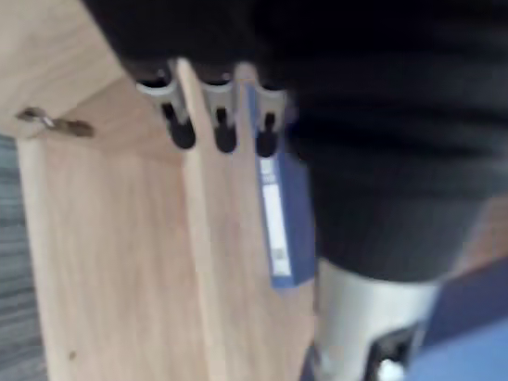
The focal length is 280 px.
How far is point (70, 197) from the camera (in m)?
0.539
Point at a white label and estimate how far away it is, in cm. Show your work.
Position in the image: (276, 231)
Edge pixels: (269, 184), (282, 275)
Size in pixels = √((282 − 269)² + (275 − 184)²) = 92 px
Actual size ≈ 12.9 cm
Depth = focal length × actual size / size in pixels = 280 × 12.9 / 92 = 39.3 cm
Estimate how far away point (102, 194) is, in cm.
58.6
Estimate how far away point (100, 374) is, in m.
0.543
